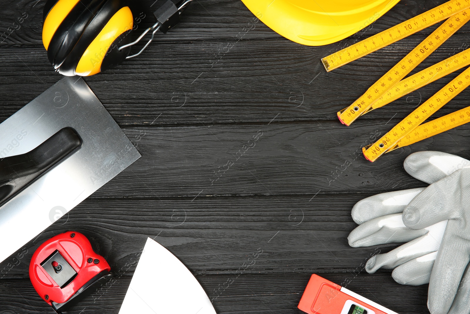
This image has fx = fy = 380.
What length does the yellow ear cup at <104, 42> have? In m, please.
0.09 m.
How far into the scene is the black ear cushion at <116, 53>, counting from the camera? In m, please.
0.41 m.
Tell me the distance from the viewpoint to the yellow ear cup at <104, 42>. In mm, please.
387 mm.
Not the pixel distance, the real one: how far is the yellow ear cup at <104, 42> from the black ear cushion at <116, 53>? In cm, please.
2 cm.
